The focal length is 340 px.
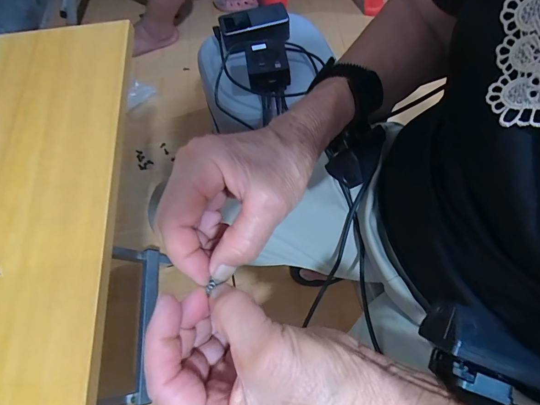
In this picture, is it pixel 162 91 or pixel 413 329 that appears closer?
pixel 413 329

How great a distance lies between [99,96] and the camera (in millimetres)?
382

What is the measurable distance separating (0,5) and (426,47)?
1.310m

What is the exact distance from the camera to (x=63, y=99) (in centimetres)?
38.2

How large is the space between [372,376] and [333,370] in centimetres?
2.3

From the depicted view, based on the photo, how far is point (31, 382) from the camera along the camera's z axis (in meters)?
0.273

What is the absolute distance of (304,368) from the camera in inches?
6.07

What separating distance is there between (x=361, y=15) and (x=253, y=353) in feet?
4.071

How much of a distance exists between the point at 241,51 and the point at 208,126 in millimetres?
409

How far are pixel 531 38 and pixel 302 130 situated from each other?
131 millimetres

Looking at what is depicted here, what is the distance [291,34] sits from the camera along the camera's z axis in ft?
2.180

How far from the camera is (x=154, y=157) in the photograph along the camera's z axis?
38.17 inches

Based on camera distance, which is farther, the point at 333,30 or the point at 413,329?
the point at 333,30

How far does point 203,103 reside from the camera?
1.049 meters

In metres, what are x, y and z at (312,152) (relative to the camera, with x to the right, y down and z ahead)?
(0.028, -0.033, 0.218)

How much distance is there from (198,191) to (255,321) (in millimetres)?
74

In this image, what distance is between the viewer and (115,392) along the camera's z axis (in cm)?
69.3

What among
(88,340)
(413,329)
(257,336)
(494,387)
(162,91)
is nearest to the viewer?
(257,336)

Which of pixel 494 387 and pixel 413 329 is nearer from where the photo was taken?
pixel 494 387

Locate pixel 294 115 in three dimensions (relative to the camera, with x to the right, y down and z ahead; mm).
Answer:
(18, -61, 232)

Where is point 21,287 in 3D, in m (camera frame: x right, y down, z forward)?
(-0.207, 0.070, 0.301)

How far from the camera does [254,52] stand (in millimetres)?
604

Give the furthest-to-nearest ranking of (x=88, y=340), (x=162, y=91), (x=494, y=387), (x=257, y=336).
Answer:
(x=162, y=91)
(x=88, y=340)
(x=494, y=387)
(x=257, y=336)
